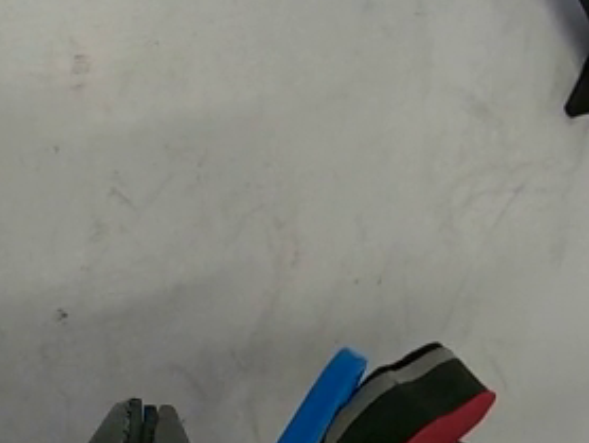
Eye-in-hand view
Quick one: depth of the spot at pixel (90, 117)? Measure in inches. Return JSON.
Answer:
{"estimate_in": 10.9}
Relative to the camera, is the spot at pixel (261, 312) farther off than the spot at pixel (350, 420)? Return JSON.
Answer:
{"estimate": true}
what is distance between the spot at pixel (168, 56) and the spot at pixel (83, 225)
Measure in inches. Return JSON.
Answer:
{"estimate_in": 2.7}
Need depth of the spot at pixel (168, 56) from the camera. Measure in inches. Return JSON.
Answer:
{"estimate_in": 11.7}
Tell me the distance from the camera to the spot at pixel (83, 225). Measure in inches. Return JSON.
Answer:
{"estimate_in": 10.9}
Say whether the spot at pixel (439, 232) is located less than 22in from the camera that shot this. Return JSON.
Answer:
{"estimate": true}
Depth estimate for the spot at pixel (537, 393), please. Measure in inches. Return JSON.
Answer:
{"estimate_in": 20.1}
